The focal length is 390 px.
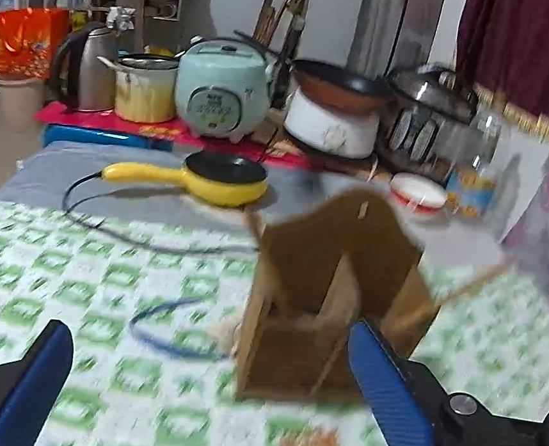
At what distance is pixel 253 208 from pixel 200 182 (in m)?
0.10

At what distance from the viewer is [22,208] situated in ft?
1.67

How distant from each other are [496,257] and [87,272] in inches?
28.75

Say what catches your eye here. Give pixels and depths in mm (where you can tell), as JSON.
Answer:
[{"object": "chopstick", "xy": [448, 299]}, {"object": "green-checked tablecloth", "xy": [96, 315], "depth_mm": 373}]

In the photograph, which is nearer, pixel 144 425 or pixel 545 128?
pixel 144 425

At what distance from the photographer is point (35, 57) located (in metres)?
1.49

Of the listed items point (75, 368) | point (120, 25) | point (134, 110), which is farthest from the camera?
point (120, 25)

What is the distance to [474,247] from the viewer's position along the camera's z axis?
2.362 feet

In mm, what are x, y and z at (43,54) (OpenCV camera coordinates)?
(-1052, -802, 1483)

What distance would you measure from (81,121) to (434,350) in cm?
87.6

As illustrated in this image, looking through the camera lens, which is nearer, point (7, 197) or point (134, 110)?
point (7, 197)

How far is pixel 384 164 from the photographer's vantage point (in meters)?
0.94

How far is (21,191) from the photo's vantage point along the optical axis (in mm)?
554

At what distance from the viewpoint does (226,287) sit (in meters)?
0.46

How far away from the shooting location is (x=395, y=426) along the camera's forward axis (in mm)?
83

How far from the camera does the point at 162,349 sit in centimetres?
35.9

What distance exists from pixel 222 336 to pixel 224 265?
13.8 centimetres

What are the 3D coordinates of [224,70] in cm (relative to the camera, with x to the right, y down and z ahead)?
(-9.7, -32.2, 78.0)
